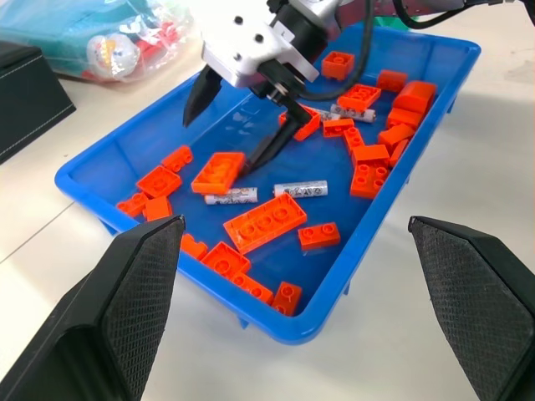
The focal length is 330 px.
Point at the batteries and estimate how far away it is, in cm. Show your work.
Position in the image: (301, 189)
Opposite edges: (273, 191), (327, 187)
Apparent span = √((327 - 273)² + (191 - 187)²) = 54 px
Real span ≈ 4.5 cm
Depth = focal length × real span / apparent span = 330 × 4.5 / 54 = 27.5 cm
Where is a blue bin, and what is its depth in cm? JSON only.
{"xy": [435, 77], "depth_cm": 35.9}
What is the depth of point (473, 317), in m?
0.072
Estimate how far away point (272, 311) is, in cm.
17.1
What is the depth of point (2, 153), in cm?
35.6
